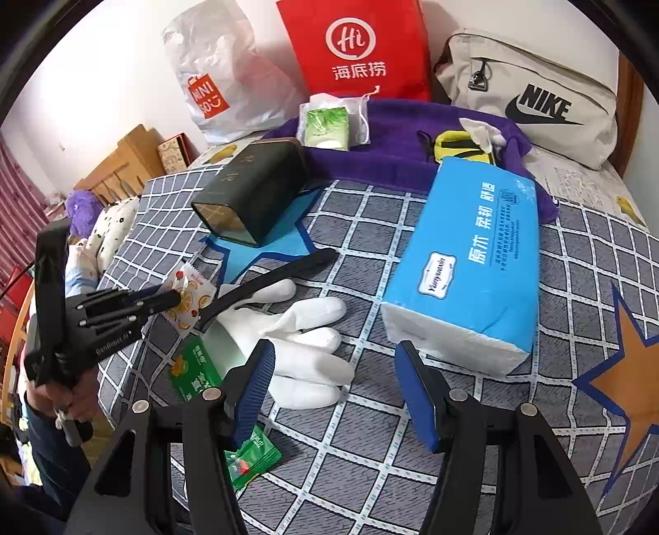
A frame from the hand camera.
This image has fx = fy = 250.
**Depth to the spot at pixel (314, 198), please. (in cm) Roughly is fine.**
27

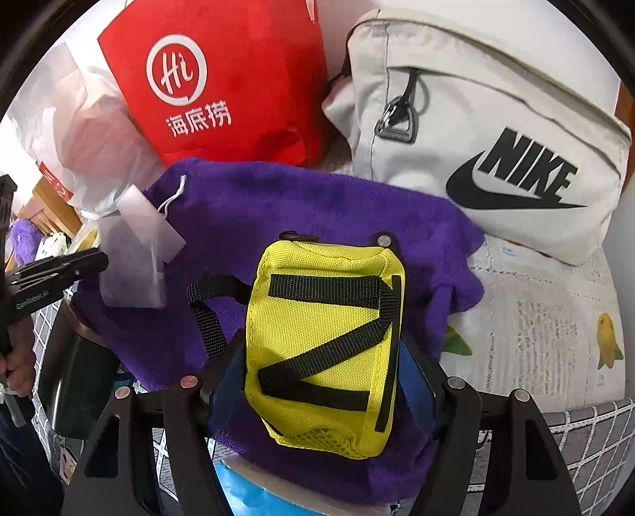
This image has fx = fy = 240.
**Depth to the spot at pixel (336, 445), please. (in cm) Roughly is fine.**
9

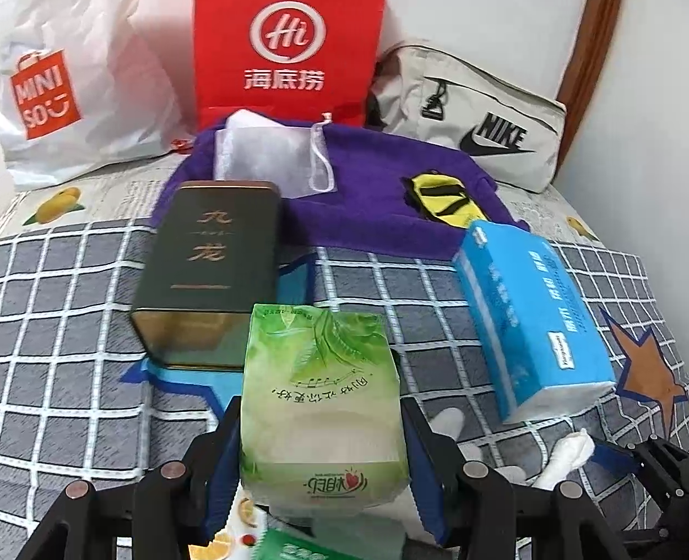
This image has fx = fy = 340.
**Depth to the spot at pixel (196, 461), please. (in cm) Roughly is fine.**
7

